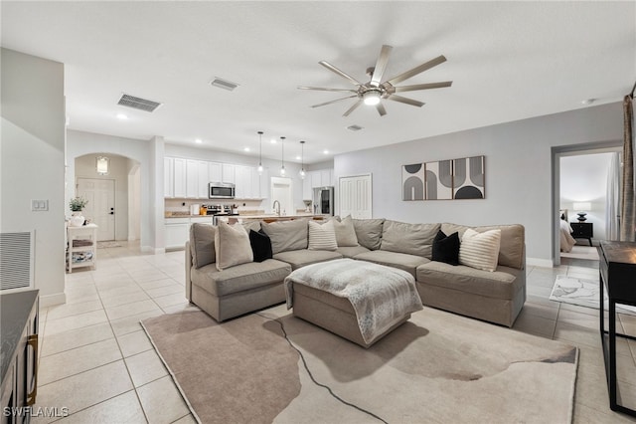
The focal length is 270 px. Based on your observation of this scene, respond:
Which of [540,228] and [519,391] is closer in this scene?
[519,391]

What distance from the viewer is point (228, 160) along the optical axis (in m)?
7.90

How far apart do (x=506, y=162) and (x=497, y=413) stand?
5015mm

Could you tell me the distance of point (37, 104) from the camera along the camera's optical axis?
2.93 meters

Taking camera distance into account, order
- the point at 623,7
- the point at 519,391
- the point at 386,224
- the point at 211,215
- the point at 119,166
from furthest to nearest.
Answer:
the point at 119,166
the point at 211,215
the point at 386,224
the point at 623,7
the point at 519,391

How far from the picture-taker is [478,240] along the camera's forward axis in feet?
9.14

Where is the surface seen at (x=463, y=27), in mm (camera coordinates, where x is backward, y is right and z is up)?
(-2404, 1312, 1661)

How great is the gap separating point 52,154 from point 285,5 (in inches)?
120

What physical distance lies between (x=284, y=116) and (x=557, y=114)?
186 inches

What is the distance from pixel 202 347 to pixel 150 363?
347 mm

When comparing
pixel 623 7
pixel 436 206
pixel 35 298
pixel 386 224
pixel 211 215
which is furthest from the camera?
pixel 211 215

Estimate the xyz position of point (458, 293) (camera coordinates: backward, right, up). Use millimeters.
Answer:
(-2672, 1408, -811)

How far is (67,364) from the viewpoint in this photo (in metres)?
1.91

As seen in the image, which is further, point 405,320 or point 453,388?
point 405,320

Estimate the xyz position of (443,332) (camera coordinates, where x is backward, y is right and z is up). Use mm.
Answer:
(-2322, 1094, -1051)

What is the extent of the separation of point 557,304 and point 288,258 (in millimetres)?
3103

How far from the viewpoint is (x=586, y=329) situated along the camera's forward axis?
93.7 inches

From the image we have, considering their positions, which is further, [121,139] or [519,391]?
[121,139]

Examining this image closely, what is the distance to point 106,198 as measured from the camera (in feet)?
28.1

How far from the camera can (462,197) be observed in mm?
5699

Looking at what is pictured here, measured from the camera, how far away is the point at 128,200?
8820 mm

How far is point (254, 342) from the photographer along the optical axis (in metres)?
2.17

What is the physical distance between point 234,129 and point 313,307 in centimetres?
443
